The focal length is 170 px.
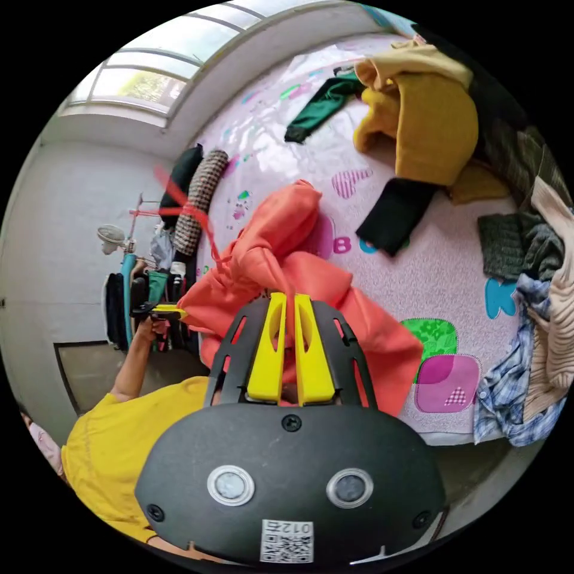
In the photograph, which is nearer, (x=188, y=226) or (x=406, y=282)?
(x=406, y=282)

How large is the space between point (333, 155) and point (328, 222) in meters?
0.24

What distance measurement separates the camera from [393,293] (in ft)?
1.03

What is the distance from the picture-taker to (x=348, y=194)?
0.39 metres

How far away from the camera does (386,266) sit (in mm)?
327

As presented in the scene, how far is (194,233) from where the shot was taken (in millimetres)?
844

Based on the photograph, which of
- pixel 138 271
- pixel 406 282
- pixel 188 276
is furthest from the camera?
pixel 188 276

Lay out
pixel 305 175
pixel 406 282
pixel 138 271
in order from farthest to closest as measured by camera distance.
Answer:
pixel 138 271
pixel 305 175
pixel 406 282

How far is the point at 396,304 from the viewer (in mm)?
309

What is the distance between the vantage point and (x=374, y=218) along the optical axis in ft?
1.14

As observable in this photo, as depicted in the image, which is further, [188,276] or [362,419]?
[188,276]

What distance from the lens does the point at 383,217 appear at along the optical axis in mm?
333

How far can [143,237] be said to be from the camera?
1694 millimetres

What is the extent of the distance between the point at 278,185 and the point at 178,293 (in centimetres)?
78.8

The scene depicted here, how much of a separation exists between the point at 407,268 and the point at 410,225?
0.322 ft

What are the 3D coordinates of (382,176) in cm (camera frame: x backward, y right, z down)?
(-33.4, 24.7, -30.1)

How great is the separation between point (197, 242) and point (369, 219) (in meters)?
0.92

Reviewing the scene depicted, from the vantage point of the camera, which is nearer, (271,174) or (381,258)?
(381,258)

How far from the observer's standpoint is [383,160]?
12.86 inches

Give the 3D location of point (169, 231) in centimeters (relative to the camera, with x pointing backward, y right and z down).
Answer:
(-122.5, -105.9, -53.6)

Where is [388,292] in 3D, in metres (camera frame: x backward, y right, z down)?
(-0.321, 0.218, 0.002)

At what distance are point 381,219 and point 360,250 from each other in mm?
92

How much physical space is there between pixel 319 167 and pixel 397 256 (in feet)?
1.22
